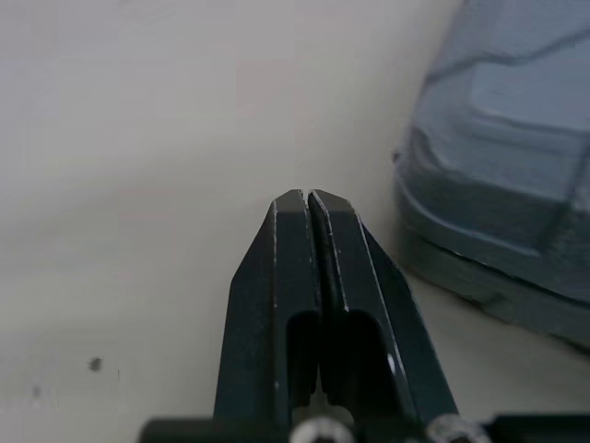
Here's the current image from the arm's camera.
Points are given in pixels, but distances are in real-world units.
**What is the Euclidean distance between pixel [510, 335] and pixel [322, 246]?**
0.049m.

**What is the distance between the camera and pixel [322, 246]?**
0.069m.

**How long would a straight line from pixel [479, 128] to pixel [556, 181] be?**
0.016m.

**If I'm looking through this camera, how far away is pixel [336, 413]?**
0.065m.

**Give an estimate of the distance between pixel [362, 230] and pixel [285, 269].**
0.018m.

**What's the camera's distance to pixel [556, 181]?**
0.062m.

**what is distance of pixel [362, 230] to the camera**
0.070m.

